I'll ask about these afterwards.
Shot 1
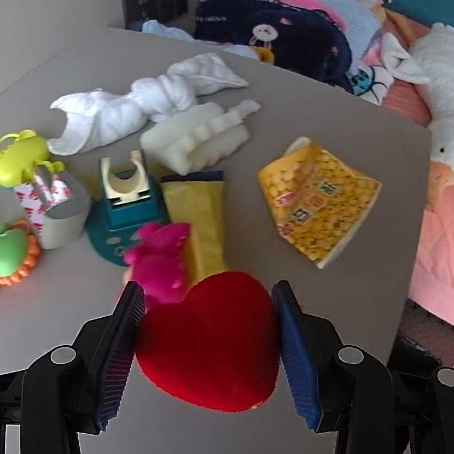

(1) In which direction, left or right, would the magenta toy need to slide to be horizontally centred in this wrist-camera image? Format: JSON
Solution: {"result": "right"}
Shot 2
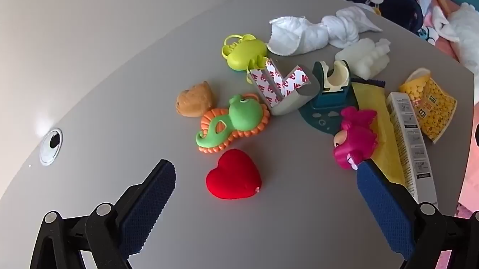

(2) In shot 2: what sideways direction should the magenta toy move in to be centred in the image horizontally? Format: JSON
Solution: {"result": "left"}
